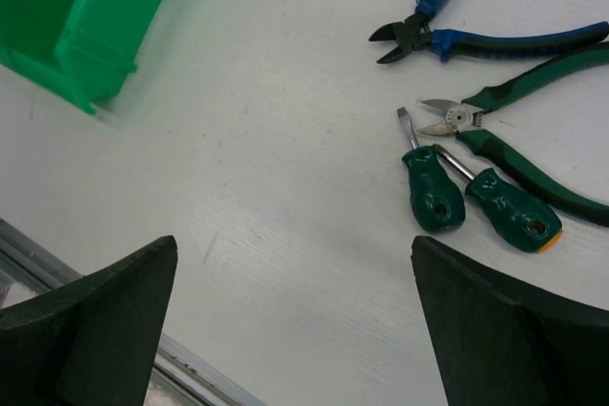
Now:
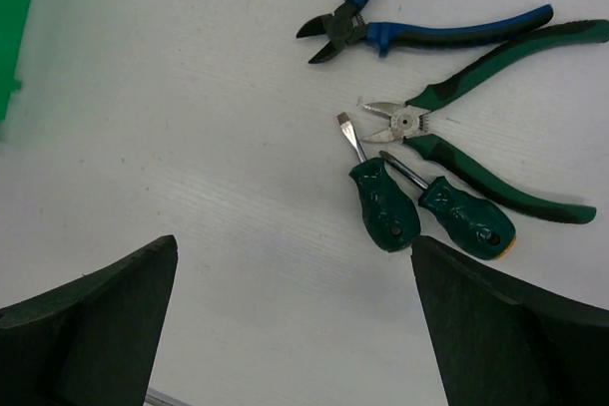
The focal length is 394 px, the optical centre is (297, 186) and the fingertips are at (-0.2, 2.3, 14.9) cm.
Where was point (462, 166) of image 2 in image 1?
[511, 161]
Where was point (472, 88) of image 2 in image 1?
[527, 94]
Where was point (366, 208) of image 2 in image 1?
[414, 190]
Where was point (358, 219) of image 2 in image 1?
[405, 202]
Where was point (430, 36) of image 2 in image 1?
[489, 43]
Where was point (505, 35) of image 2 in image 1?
[560, 47]
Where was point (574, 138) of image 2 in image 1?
out of view
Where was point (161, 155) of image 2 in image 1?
[237, 134]
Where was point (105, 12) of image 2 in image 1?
[214, 16]
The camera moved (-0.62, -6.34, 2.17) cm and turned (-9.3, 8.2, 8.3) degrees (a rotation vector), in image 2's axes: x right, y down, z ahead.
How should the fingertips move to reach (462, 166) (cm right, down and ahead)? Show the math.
Same point in image 1: (511, 161)
Lens distortion: small
Corrected for the turn = (511, 161) rotated by (9.3, -8.2, -8.3) degrees = (438, 73)
Shift in y = 73 - 166 = -93 px
Pixels from centre = 73 - 186 = -113 px
Depth = (focal length * move down - pixels from centre * move ahead) / shift = (394 * (-6.34) - (-113) * 2.17) / (-93) = (-2497.96 - (-245.21)) / (-93) = -2252.75 / (-93) = 24.2 cm
Right of the camera = (x - centre x) * depth / focal length = (462 - 297) * 24.2 / 394 = 10.1 cm
Down from the camera = (y - centre y) * depth / focal length = (166 - 186) * 24.2 / 394 = -1.2 cm
From the fingertips = (right, down, depth) - fingertips = (10.1, -1.2, 24.2) - (-0.2, 2.3, 14.9) = (10.3, -3.5, 9.3) cm
Between the fingers? no
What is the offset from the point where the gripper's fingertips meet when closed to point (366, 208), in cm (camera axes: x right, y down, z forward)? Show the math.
Same point in image 1: (414, 190)
Lens distortion: small
Corrected for the turn = (414, 190) rotated by (9.3, -8.2, -8.3) degrees = (351, 114)
Shift in y = 114 - 208 = -94 px
Pixels from centre = 114 - 186 = -72 px
Depth = (focal length * move down - pixels from centre * move ahead) / shift = (394 * (-6.34) - (-72) * 2.17) / (-94) = (-2497.96 - (-156.24)) / (-94) = -2341.72 / (-94) = 24.9 cm
Right of the camera = (x - centre x) * depth / focal length = (366 - 297) * 24.9 / 394 = 4.4 cm
Down from the camera = (y - centre y) * depth / focal length = (208 - 186) * 24.9 / 394 = 1.4 cm
From the fingertips = (right, down, depth) - fingertips = (4.4, 1.4, 24.9) - (-0.2, 2.3, 14.9) = (4.6, -0.9, 10.0) cm
Between the fingers? no
